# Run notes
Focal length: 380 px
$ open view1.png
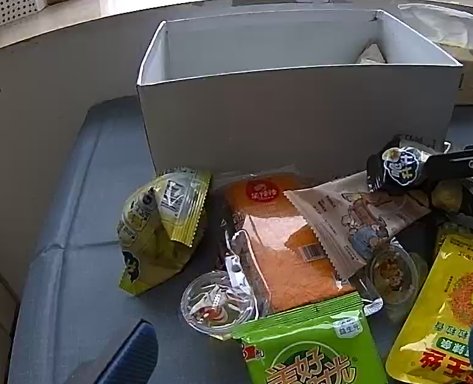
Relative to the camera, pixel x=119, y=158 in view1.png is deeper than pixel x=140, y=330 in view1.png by 32.3 centimeters.
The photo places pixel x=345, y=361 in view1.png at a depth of 18.5 centimeters.
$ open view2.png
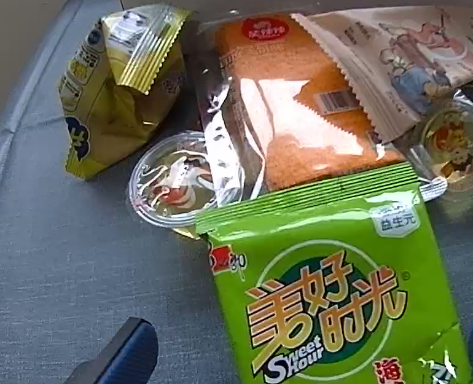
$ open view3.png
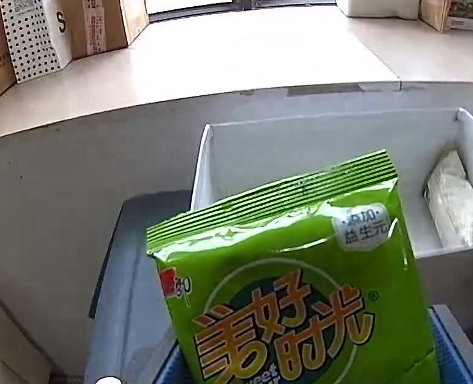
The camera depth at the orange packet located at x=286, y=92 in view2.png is 16.2 centimeters.
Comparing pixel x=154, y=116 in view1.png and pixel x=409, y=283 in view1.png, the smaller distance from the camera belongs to pixel x=409, y=283 in view1.png.
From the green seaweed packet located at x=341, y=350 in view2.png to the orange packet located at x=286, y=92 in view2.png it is 11.0 centimeters.
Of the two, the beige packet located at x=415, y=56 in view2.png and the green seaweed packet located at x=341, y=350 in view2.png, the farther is the beige packet.
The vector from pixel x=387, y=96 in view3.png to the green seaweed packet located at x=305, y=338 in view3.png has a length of 41.1 centimeters.
